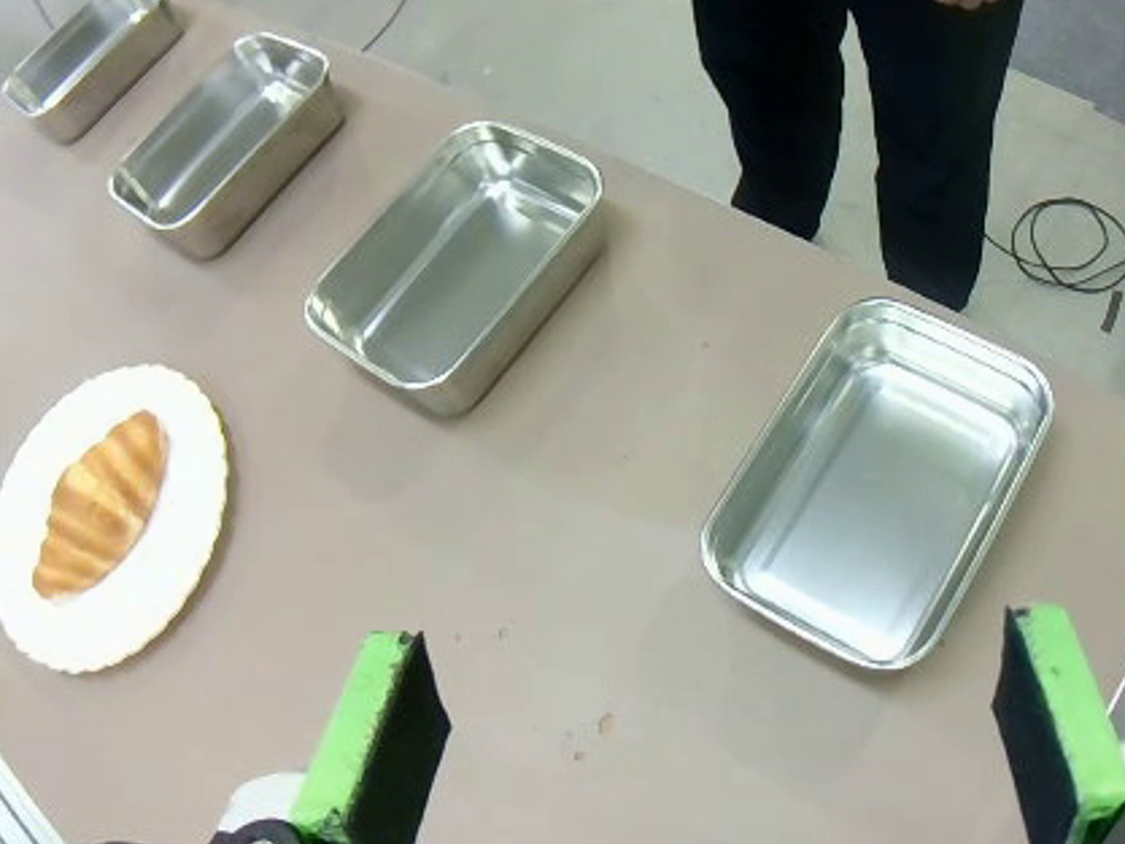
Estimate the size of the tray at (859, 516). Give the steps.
Actual size ≈ 18.1 cm
Opposite edges: (797, 631), (956, 331)
Size in the image = √((956 − 797)² + (631 − 331)²) = 340 px
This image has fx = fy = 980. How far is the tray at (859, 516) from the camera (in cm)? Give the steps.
Distance = focal length × actual size ÷ size in the image = 980 × 18.1 ÷ 340 = 52.2 cm
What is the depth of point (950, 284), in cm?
140.5
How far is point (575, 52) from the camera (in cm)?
200.7
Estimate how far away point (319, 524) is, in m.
0.569
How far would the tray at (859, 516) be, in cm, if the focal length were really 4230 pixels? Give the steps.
Distance = focal length × actual size ÷ size in the image = 4230 × 18.1 ÷ 340 = 225.2 cm
